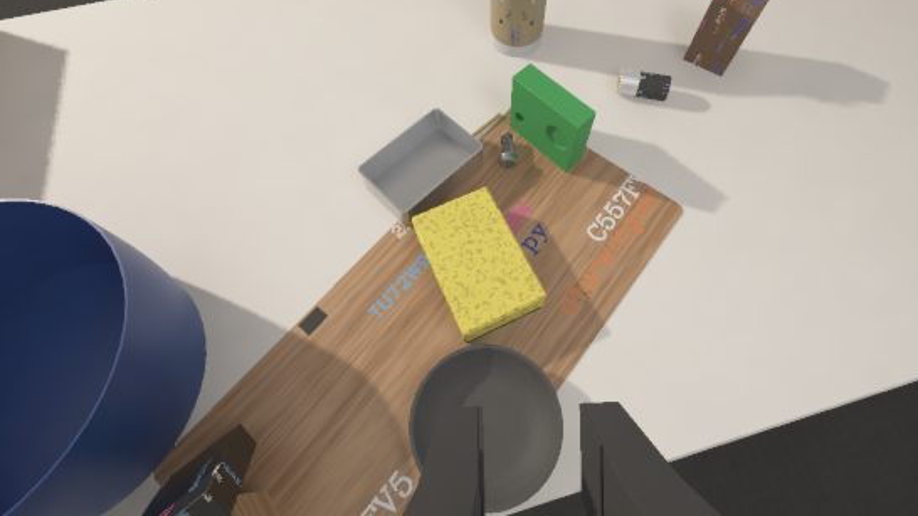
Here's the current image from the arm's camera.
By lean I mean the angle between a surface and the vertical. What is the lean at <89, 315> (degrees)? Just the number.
90
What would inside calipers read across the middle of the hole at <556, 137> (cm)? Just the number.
3
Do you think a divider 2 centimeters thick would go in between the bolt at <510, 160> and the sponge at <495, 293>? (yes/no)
yes
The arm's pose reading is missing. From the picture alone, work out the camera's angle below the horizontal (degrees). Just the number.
68
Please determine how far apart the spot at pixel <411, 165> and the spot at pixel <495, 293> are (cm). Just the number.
16
